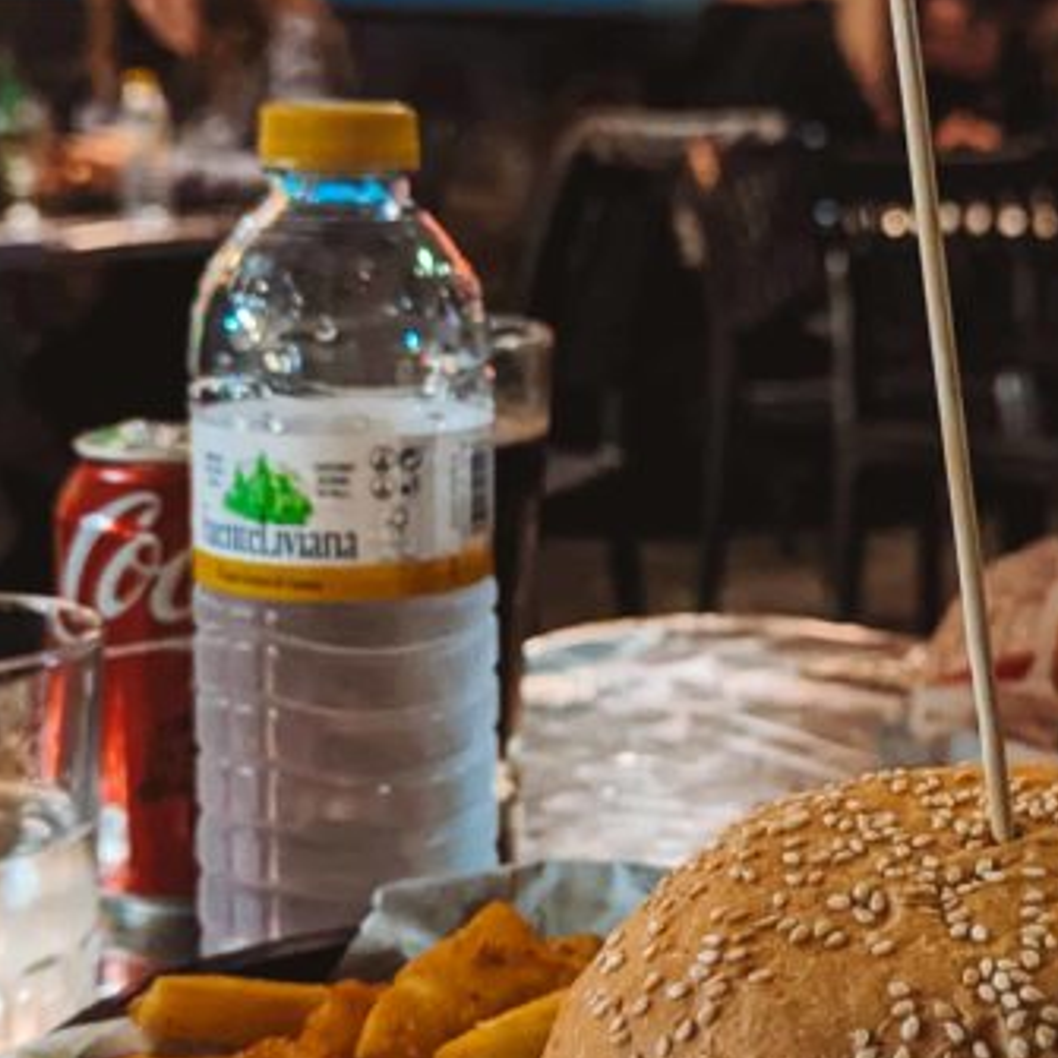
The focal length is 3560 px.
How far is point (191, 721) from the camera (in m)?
0.786
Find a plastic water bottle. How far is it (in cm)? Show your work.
Position in the image: (336, 538)
Endpoints: (323, 926), (342, 105)
Size in the image = √((342 - 323)² + (926 - 105)²) = 821 px
Physical size ≈ 17.6 cm
Distance from the camera = focal length · physical size / size in the image = 3560 · 17.6 / 821 = 76.3 cm
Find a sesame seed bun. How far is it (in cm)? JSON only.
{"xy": [967, 1037], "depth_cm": 54.2}
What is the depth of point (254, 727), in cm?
75.8
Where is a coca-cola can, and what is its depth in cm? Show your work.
Position in the image: (137, 645)
Endpoints: (124, 424), (150, 901)
Size in the image = √((150 - 124)² + (901 - 424)²) = 478 px
Physical size ≈ 10.6 cm
Distance from the camera = focal length · physical size / size in the image = 3560 · 10.6 / 478 = 78.9 cm
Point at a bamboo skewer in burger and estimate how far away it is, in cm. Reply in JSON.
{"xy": [926, 225], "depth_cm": 57.2}
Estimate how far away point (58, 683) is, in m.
0.725
